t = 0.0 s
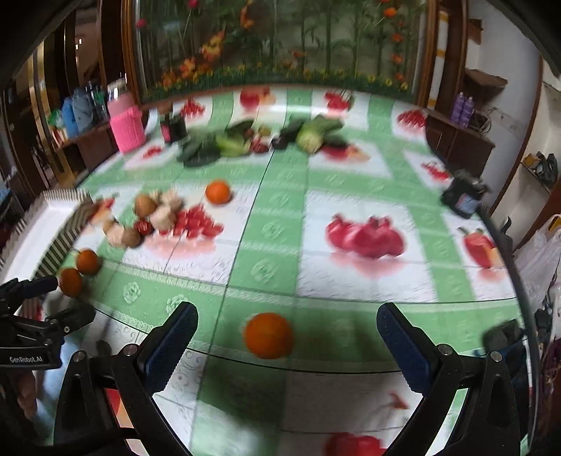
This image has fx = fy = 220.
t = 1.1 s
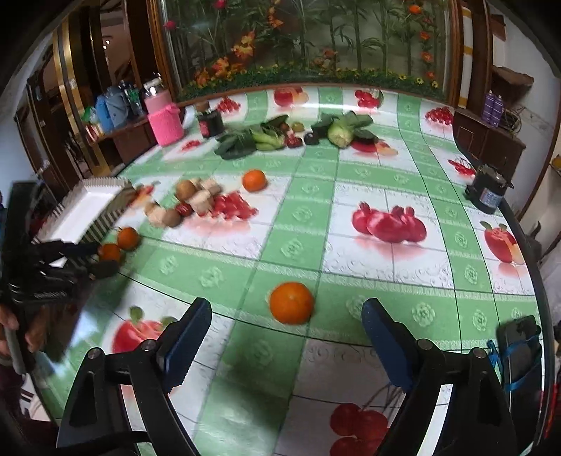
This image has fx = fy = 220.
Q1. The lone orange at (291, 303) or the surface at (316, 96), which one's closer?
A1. The lone orange at (291, 303).

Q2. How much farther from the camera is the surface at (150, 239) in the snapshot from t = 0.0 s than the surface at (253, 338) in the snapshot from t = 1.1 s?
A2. 0.056 m.

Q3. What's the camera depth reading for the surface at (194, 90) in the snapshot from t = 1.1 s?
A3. 1.080 m.

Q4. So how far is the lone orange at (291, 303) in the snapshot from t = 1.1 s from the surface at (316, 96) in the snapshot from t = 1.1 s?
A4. 0.505 m.

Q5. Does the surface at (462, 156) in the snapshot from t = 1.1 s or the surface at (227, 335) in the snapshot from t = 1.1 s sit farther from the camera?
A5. The surface at (462, 156) in the snapshot from t = 1.1 s.

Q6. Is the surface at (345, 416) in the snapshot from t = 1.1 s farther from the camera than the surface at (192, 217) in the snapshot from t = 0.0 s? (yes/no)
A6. No.

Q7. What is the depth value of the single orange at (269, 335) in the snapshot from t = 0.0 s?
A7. 0.125 m.

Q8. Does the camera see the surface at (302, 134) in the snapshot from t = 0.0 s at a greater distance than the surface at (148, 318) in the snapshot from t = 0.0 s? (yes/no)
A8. Yes.

